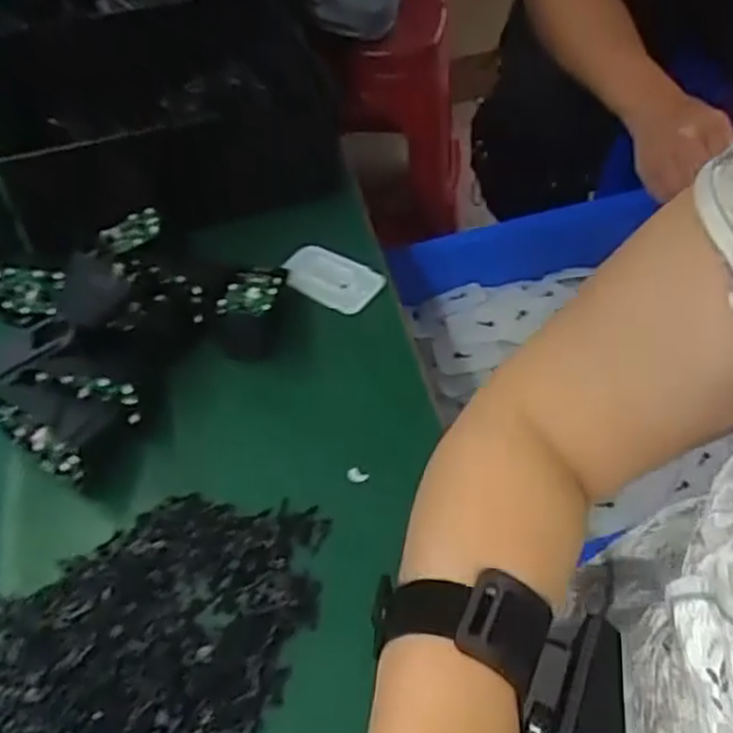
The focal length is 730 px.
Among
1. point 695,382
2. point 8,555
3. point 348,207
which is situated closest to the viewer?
point 695,382

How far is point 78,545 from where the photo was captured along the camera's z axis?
1.256 ft

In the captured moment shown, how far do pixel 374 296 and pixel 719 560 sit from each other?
0.303 m

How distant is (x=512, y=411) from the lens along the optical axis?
0.987ft

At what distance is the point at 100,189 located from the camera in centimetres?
50.1

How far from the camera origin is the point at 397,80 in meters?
1.214

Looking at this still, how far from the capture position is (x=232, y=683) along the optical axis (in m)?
0.331

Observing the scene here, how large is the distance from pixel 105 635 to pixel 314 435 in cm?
15.5

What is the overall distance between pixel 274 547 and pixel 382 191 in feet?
4.499

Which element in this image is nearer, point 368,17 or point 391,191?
point 368,17

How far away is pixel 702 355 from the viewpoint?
24.0cm

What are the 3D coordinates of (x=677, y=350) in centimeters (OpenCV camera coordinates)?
(10.7, -0.6, 24.9)

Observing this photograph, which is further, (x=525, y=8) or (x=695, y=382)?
(x=525, y=8)

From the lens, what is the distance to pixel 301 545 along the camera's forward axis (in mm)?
381

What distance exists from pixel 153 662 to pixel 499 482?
0.180 metres

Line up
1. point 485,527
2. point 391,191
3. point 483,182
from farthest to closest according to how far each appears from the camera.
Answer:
point 391,191 > point 483,182 > point 485,527

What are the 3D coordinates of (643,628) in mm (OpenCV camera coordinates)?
(134, 127, 351)

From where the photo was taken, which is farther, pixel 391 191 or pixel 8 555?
pixel 391 191

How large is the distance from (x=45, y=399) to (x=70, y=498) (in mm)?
57

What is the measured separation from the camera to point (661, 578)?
380 mm

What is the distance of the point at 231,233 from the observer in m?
0.519

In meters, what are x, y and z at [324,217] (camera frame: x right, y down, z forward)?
(-0.031, -0.110, 0.534)

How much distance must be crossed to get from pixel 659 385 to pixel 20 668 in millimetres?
302
